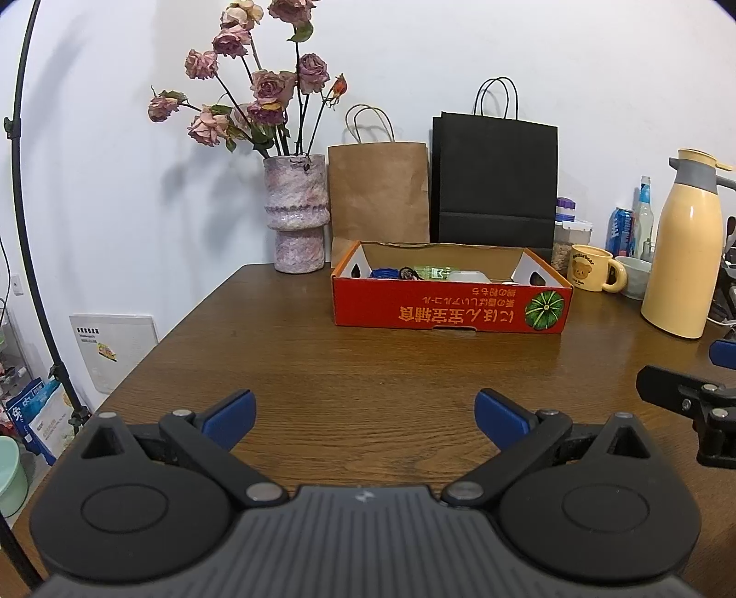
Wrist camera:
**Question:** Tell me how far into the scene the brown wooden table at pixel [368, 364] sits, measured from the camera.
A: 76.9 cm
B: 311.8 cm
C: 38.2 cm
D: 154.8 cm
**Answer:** C: 38.2 cm

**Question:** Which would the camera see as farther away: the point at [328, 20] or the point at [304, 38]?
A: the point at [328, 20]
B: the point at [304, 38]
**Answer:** A: the point at [328, 20]

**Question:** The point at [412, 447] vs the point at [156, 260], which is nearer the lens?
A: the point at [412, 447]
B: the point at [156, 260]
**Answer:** A: the point at [412, 447]

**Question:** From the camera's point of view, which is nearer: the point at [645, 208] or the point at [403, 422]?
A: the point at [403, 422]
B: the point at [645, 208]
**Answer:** A: the point at [403, 422]

